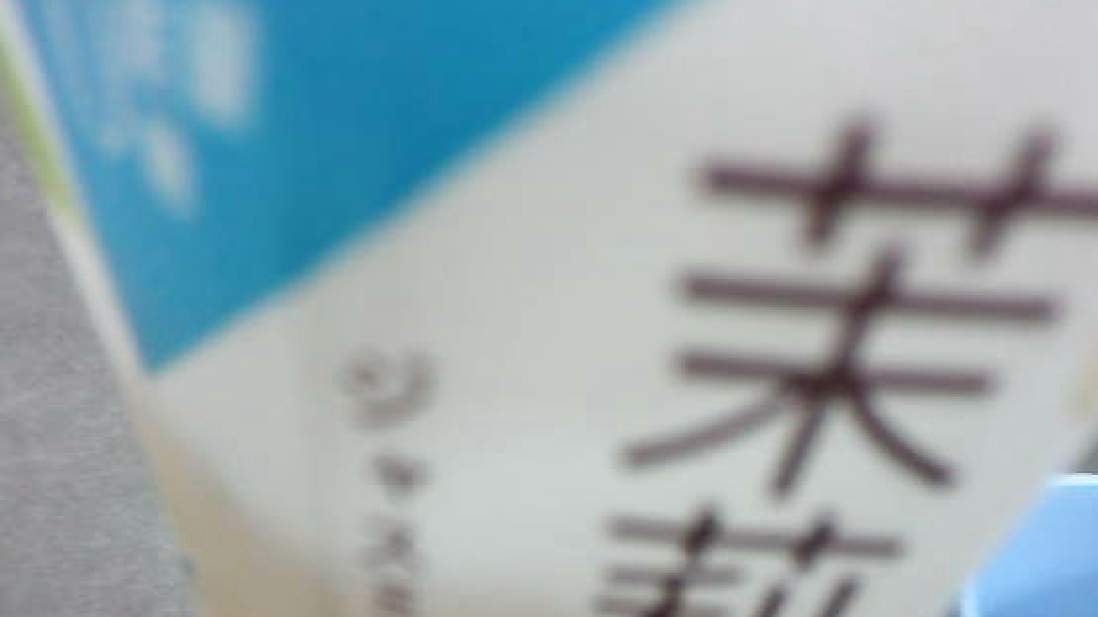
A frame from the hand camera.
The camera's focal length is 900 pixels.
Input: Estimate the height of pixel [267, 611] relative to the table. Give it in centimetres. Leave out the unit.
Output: 18.3
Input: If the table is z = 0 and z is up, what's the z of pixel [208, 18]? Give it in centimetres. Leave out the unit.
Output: 21.9
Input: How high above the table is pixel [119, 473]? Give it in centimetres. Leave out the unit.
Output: 0.0
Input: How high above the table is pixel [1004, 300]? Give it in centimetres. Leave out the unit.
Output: 21.2
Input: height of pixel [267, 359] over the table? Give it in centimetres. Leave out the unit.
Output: 20.3
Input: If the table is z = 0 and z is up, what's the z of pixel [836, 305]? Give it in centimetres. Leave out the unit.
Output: 21.2
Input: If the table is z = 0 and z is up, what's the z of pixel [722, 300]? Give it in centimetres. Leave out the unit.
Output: 21.1
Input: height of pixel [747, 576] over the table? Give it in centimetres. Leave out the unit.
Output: 19.4
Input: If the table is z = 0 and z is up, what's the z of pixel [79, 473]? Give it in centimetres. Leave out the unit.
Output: 0.0
